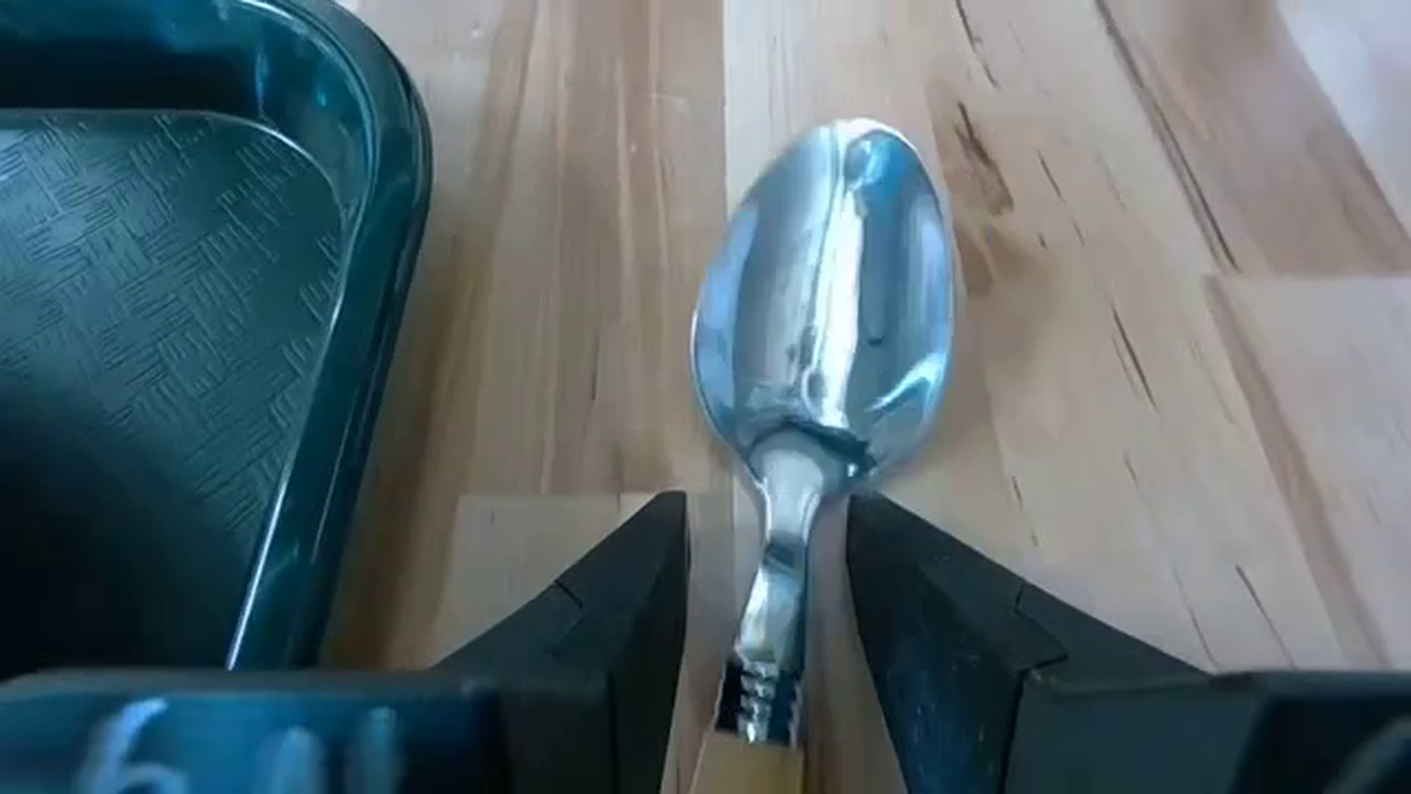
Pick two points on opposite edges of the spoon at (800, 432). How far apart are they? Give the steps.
Physical size ≈ 2.9 cm
Opposite edges: (717, 432), (924, 432)
Size in pixels = 924 - 717 = 207 px
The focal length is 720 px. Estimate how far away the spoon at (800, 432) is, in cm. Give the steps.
Depth = focal length · physical size / size in pixels = 720 · 2.9 / 207 = 10.1 cm
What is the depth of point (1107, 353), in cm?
11.3
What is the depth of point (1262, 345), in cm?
11.4
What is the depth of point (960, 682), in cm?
7.0
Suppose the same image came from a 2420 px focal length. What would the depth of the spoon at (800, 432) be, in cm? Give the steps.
Depth = focal length · physical size / size in pixels = 2420 · 2.9 / 207 = 33.9 cm
